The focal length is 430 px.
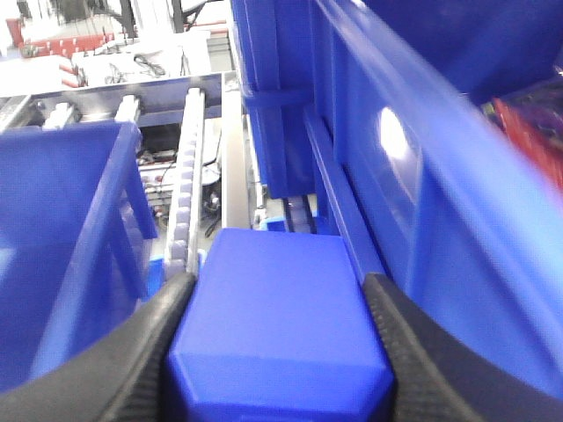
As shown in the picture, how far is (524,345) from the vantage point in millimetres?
159

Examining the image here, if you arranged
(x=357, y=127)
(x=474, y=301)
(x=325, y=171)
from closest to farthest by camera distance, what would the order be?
(x=474, y=301), (x=357, y=127), (x=325, y=171)

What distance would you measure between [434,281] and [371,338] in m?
0.16

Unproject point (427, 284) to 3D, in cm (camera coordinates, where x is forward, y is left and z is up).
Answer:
(24.6, -8.3, -4.9)

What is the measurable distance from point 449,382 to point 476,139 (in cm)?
10.7

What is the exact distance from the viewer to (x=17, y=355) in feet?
1.52

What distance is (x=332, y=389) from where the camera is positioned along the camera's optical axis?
0.08m

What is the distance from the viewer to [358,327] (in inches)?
3.70

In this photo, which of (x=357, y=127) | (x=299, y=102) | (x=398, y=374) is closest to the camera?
(x=398, y=374)

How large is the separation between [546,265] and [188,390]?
8.7cm

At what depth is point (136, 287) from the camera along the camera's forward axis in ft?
1.64

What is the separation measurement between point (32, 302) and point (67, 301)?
0.824ft

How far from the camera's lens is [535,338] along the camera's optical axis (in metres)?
0.15

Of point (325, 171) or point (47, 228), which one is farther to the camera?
point (47, 228)

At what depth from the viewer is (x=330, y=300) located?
4.04 inches

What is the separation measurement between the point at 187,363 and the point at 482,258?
141 millimetres

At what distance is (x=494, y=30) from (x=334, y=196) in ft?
0.94

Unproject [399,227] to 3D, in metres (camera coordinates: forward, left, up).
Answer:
(0.291, -0.079, -0.020)

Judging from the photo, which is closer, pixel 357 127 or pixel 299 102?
pixel 357 127

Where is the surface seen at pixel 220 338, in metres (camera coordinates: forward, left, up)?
(0.087, 0.012, -0.028)

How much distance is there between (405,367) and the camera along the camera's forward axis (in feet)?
0.26

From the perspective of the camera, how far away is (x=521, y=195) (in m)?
0.12
